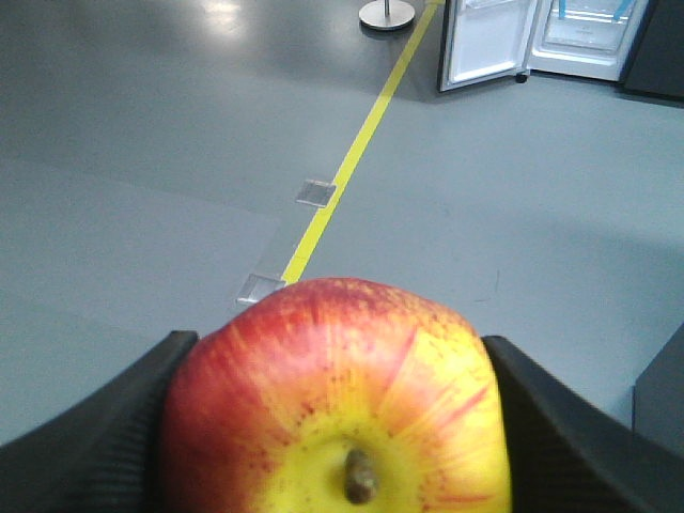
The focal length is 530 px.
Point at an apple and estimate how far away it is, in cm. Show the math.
Position in the image: (345, 395)
Opposite edges: (167, 395), (498, 395)
Size in the image = 498 - 167 = 331 px
Physical size ≈ 6.3 cm
Distance = focal length · physical size / size in the image = 530 · 6.3 / 331 = 10.1 cm
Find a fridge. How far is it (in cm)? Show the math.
Position in the image: (493, 37)
Opposite edges: (441, 45), (631, 45)
Size in the image = 631 - 441 = 190 px
Physical size ≈ 74.6 cm
Distance = focal length · physical size / size in the image = 530 · 74.6 / 190 = 208.1 cm
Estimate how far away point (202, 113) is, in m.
2.212
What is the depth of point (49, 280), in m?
1.662
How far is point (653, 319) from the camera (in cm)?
144.6
